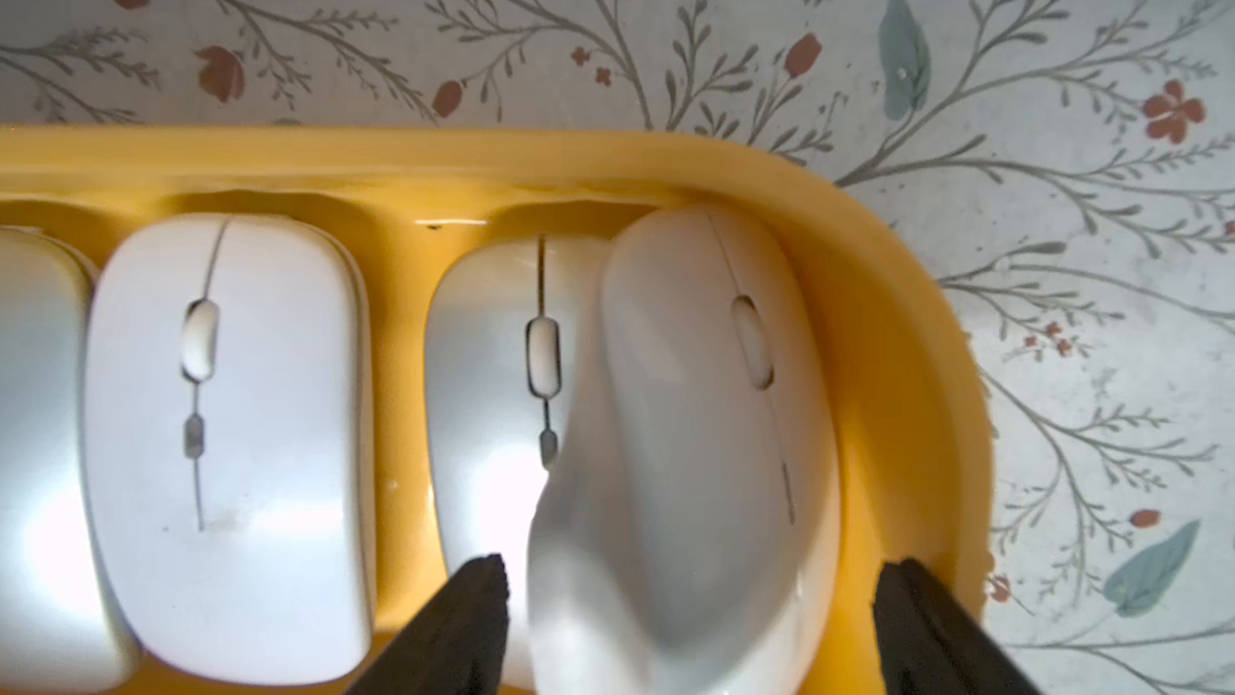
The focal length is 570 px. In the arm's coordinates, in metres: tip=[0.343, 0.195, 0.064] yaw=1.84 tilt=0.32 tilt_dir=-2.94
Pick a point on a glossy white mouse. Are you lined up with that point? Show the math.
Glossy white mouse: pixel (686, 523)
Spot straight below the gripper: (701, 583)
Gap right in the image ≈ -0.003 m
Gap up in the image ≈ 0.009 m
Image right, in the arm's axes = (cos(yaw), sin(yaw)) = (cos(1.84), sin(1.84)) = (-0.266, 0.964)
Image up, in the arm's axes = (-sin(yaw), cos(yaw)) = (-0.964, -0.266)
Move = gap right × image right + gap up × image up = -0.003 × (-0.266, 0.964) + 0.009 × (-0.964, -0.266) = (-0.008, -0.005) m
Goal = tip + move = (0.343, 0.195) + (-0.008, -0.005) = (0.335, 0.190) m
Distance to move = √((-0.008)² + (-0.005)²) = 0.009 m
Lined up (within 0.02 m)? 0.009 < 0.02, so yes
